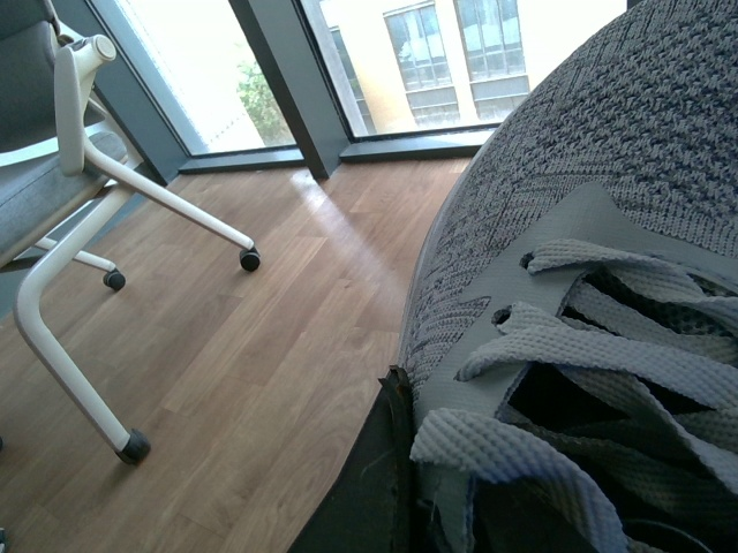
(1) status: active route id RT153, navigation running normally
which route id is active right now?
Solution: it's RT153
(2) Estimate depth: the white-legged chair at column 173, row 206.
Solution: About 34.1 inches.
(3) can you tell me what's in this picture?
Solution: a close-up grey lace-up shoe on the right, with a wheeled chair on a wood-look floor and big windows looking out at a building.
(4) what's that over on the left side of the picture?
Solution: a grey chair on wheels
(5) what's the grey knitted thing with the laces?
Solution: it's a grey shoe with a knit upper, seen from very close up.
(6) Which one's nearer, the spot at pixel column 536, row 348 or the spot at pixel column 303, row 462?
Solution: The spot at pixel column 536, row 348.
